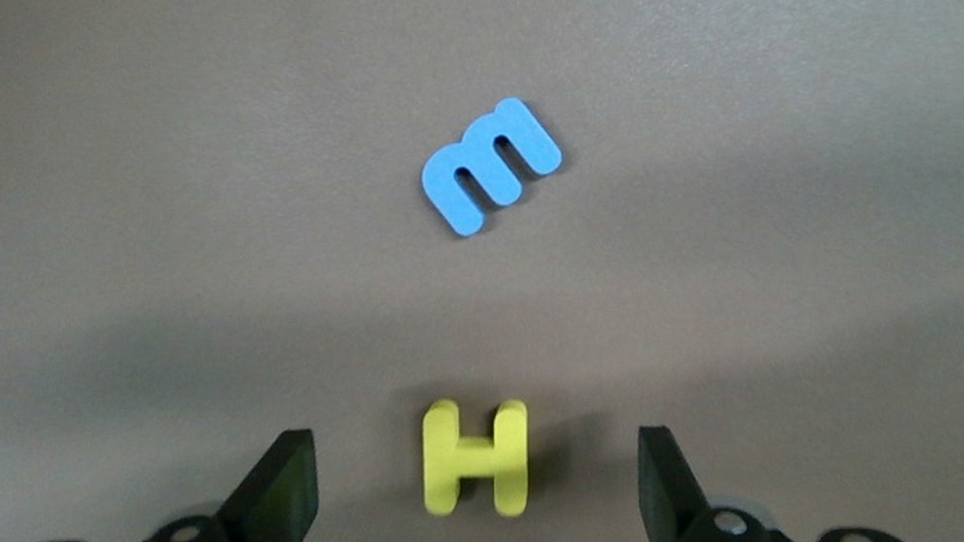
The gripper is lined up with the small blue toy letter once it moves 0.01m right and 0.08m up.
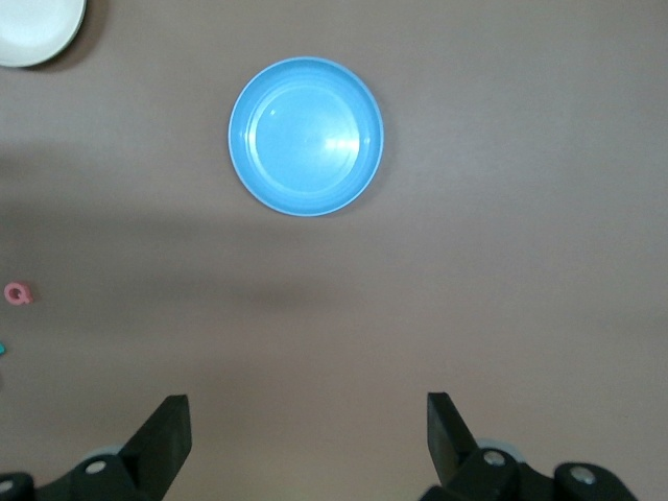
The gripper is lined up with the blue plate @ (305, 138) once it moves 0.03m left and 0.17m up.
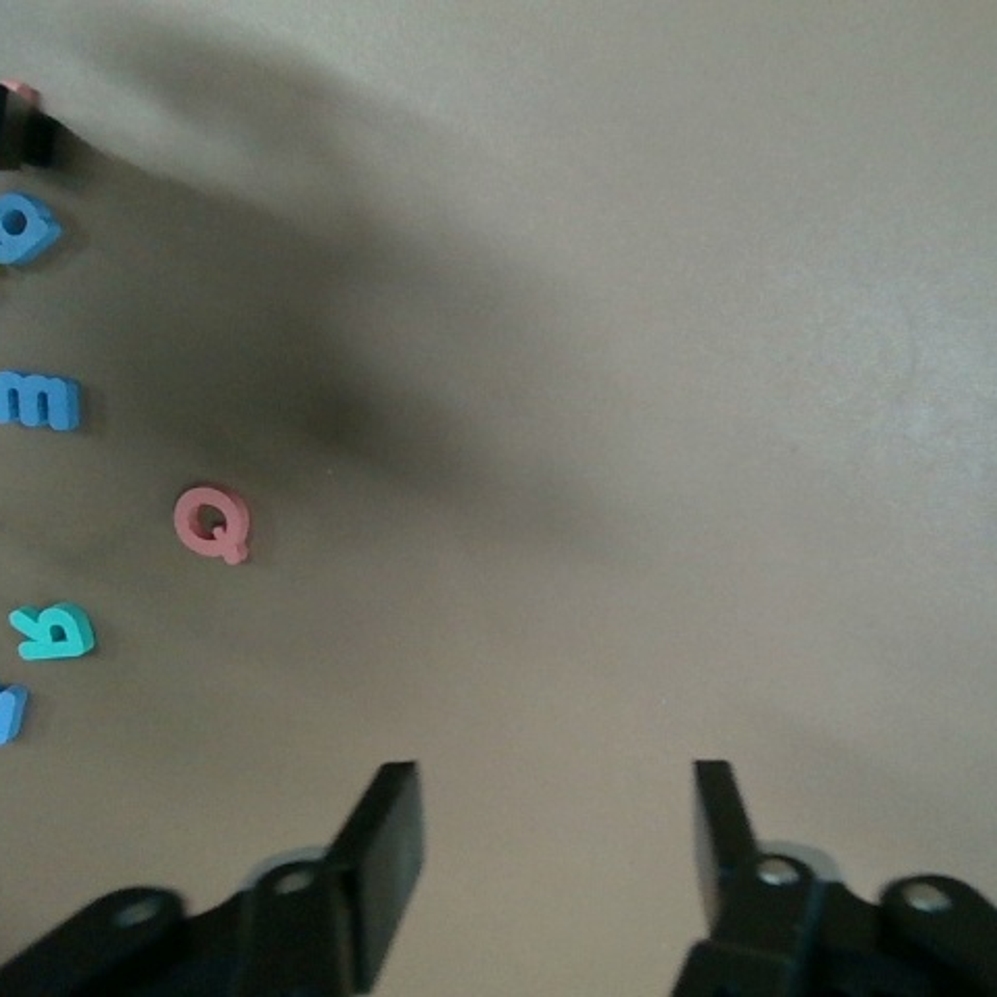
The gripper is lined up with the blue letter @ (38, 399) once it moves 0.25m left and 0.08m up.
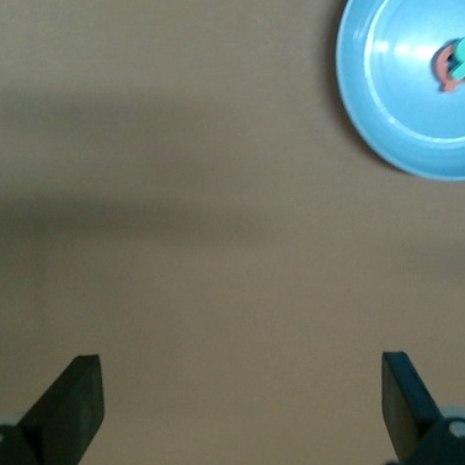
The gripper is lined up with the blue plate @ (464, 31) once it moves 0.16m right and 0.16m up.
